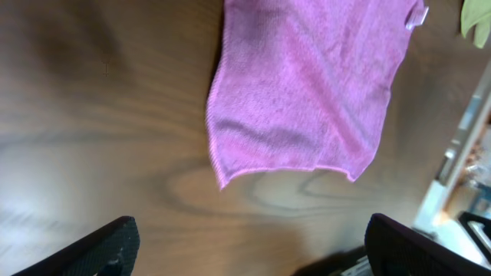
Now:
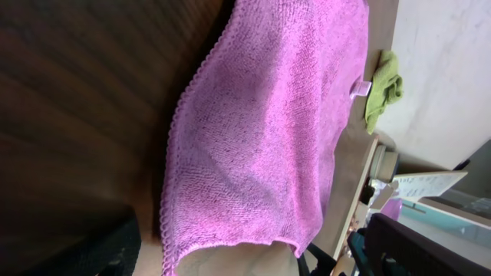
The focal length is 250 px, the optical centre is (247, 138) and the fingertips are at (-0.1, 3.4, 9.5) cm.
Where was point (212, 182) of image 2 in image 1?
[239, 136]
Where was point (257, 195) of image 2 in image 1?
[282, 138]
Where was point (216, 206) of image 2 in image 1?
[247, 148]
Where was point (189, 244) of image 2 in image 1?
[239, 169]
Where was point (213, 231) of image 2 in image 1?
[254, 161]
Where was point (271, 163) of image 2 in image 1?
[297, 115]
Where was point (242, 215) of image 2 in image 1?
[268, 152]
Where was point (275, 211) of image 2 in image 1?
[305, 147]
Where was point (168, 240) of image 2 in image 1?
[220, 168]
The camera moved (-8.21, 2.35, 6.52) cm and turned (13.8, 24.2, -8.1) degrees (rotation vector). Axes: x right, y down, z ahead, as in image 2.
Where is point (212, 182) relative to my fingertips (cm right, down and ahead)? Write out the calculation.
In image 1: (239, 136)
Lens distortion: small
With the camera's turn undone = (239, 136) rotated by (-13.8, -24.2, 8.1) degrees = (118, 192)
Shift in x = 118 - 212 = -94 px
Pixels from centre = 118 - 247 = -129 px
Depth = (focal length × move right - pixels from centre × move ahead) / shift = (250 × (-8.21) - (-129) × 6.52) / (-94) = (-2052.5 - (-841.08)) / (-94) = -1211.42 / (-94) = 12.9 cm
Right of the camera = (x - centre x) × depth / focal length = (212 - 247) × 12.9 / 250 = -1.8 cm
Down from the camera = (y - centre y) × depth / focal length = (182 - 138) × 12.9 / 250 = 2.3 cm
From the fingertips = (right, down, depth) - fingertips = (-1.8, 2.3, 12.9) - (-0.1, 3.4, 9.5) = (-1.7, -1.1, 3.4) cm
Between the fingers? no
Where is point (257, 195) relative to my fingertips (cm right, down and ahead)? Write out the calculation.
In image 1: (282, 138)
Lens distortion: small
With the camera's turn undone = (282, 138) rotated by (-13.8, -24.2, 8.1) degrees = (168, 199)
Shift in x = 168 - 257 = -89 px
Pixels from centre = 168 - 247 = -79 px
Depth = (focal length × move right - pixels from centre × move ahead) / shift = (250 × (-8.21) - (-79) × 6.52) / (-89) = (-2052.5 - (-515.08)) / (-89) = -1537.42 / (-89) = 17.3 cm
Right of the camera = (x - centre x) × depth / focal length = (257 - 247) × 17.3 / 250 = 0.7 cm
Down from the camera = (y - centre y) × depth / focal length = (195 - 138) × 17.3 / 250 = 3.9 cm
From the fingertips = (right, down, depth) - fingertips = (0.7, 3.9, 17.3) - (-0.1, 3.4, 9.5) = (0.8, 0.5, 7.8) cm
Between the fingers? no
